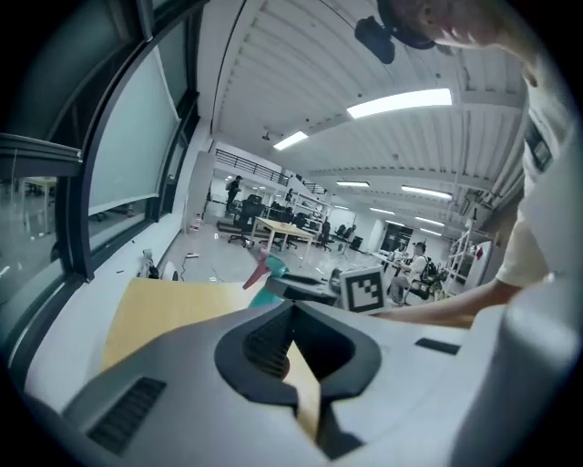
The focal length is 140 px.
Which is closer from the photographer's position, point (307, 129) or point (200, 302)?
point (200, 302)

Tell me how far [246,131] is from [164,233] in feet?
10.503

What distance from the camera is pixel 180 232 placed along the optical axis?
102.21 inches

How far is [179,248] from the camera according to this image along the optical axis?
1975 millimetres

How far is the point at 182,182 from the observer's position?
2395mm

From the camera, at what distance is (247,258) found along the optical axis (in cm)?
258.0

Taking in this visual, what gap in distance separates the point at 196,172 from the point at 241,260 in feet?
6.979

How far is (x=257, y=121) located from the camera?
8.570 ft

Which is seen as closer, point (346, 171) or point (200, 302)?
point (200, 302)

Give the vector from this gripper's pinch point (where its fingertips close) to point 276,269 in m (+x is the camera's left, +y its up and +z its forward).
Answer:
(0.033, -0.011, 0.131)

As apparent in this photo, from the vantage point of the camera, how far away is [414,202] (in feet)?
12.128

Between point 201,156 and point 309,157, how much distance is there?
9.731 feet

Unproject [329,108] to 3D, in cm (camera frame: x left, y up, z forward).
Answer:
(-63.9, 205.9, 176.6)

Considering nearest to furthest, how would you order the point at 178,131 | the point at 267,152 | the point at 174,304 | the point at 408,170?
the point at 174,304, the point at 178,131, the point at 408,170, the point at 267,152

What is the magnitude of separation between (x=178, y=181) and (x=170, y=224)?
3.315 ft

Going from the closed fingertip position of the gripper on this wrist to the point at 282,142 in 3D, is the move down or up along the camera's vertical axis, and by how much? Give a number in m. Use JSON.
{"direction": "up", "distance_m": 2.056}

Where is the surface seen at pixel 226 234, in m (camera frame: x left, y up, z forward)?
(1.744, -0.039, 3.533)

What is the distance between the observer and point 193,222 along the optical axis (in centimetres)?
263.5

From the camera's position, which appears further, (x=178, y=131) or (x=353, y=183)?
(x=353, y=183)

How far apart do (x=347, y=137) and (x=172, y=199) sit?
12.798ft

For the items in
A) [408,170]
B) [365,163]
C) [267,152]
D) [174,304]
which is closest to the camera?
[174,304]

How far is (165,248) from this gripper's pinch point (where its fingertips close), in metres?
2.355

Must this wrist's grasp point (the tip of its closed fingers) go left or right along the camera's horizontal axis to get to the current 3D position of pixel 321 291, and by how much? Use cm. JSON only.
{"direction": "right", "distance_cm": 3.9}

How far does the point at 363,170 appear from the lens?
345.7 cm

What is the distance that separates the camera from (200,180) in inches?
101.10

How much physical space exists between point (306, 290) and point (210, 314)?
32.3 centimetres

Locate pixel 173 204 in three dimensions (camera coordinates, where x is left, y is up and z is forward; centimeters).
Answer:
(251.8, 61.8, 240.1)
